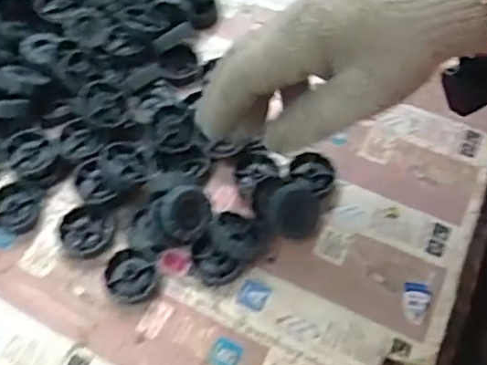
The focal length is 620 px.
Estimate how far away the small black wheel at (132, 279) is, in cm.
43.5
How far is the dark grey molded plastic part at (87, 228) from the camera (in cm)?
45.1
